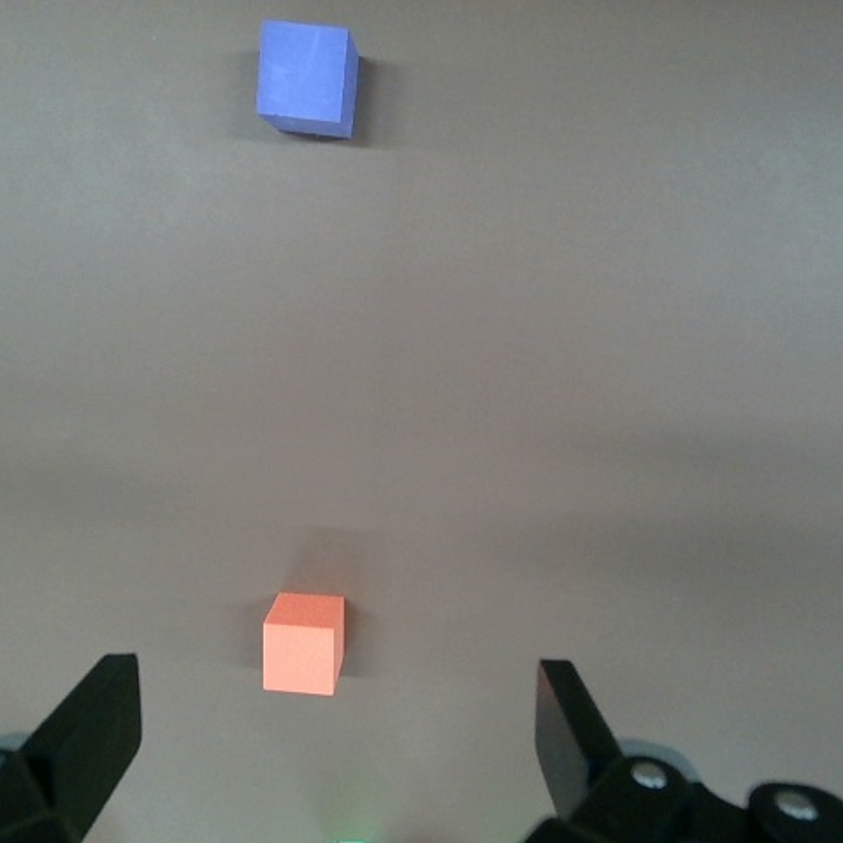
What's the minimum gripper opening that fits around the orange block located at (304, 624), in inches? 2.6 inches.
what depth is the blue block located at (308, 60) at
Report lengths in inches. 18.3 inches.
